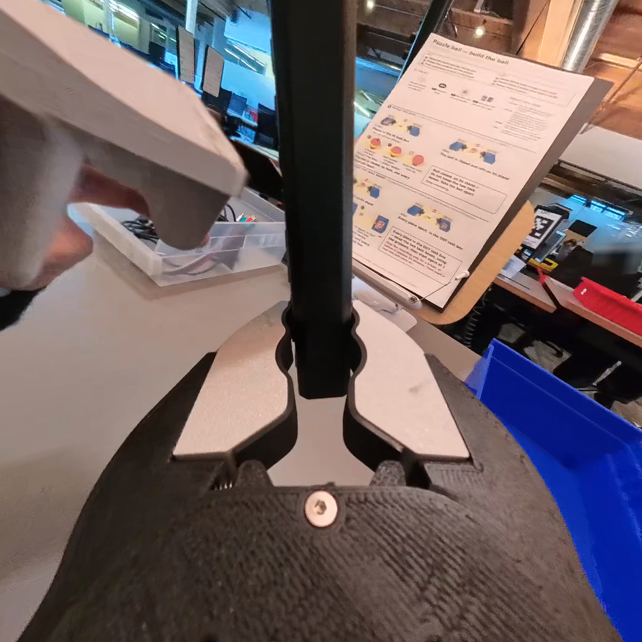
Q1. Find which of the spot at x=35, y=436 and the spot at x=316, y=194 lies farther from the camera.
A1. the spot at x=35, y=436

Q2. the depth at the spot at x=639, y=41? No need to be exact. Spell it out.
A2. three hundred twenty centimetres

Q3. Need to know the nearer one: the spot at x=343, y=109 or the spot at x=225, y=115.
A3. the spot at x=343, y=109

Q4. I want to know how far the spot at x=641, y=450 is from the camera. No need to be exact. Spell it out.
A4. thirty-four centimetres

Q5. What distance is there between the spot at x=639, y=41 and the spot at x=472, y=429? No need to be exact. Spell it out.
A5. five hundred ninety-three centimetres

